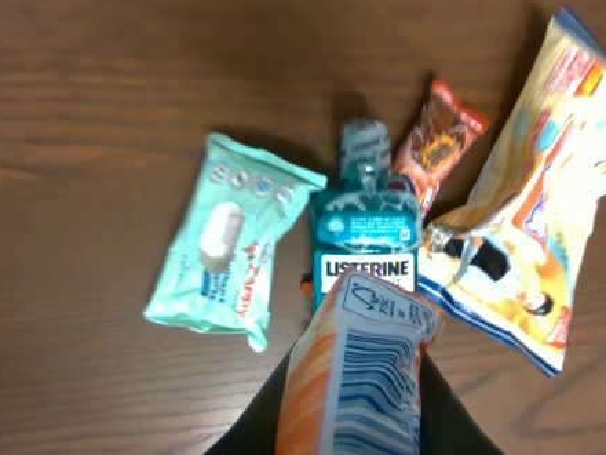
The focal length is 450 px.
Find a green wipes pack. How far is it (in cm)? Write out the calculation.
Location: (254, 188)
Opposite edges: (204, 331), (269, 153)
Span in pixels = sqrt((269 - 204)^2 + (331 - 153)^2) = 189 px
True span ≈ 11.7 cm
Depth = focal length * true span / span in pixels = 450 * 11.7 / 189 = 27.9 cm
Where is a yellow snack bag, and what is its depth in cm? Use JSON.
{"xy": [594, 131], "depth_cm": 29.9}
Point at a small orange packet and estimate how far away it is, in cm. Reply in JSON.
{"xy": [449, 126], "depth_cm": 30.7}
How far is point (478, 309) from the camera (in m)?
0.30
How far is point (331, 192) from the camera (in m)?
0.28
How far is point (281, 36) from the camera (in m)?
0.32
